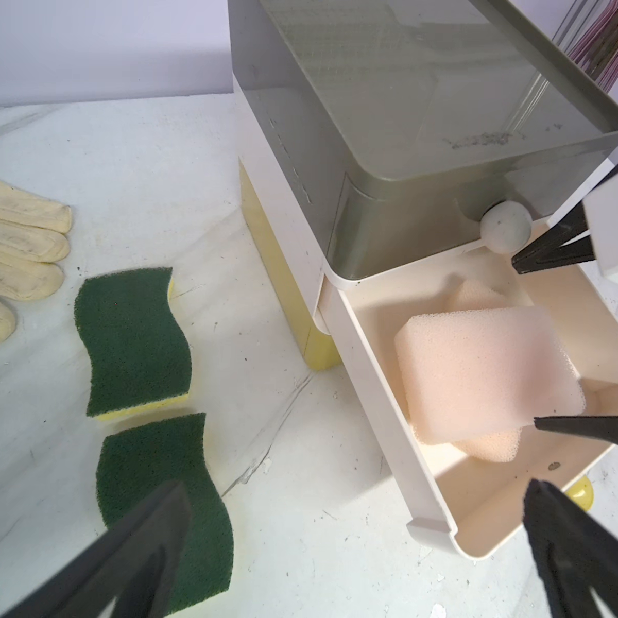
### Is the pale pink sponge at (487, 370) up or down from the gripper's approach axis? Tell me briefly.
Move down.

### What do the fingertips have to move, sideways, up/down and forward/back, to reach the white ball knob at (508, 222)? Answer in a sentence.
The fingertips need to go 8.4 centimetres to the right, 3.8 centimetres up and 13.3 centimetres forward.

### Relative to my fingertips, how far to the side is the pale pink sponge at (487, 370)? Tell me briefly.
7.8 centimetres to the right.

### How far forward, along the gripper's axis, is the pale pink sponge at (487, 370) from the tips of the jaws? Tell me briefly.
Estimated 11.1 centimetres.

